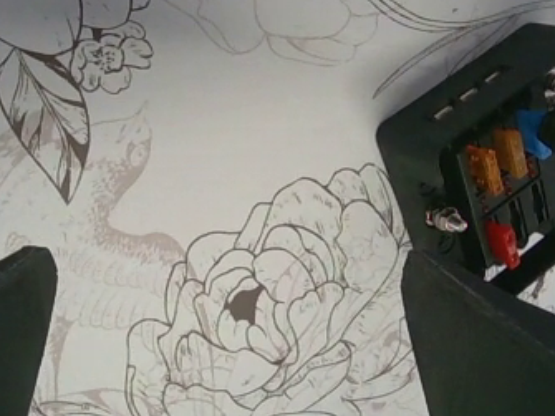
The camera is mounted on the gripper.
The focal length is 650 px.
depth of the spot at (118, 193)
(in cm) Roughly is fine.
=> 20
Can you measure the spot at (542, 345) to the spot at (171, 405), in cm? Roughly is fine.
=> 18
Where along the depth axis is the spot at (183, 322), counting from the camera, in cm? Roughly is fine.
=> 23
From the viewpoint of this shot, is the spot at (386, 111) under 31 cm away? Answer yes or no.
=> Yes.
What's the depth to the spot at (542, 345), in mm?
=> 90
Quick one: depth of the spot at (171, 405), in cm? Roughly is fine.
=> 24
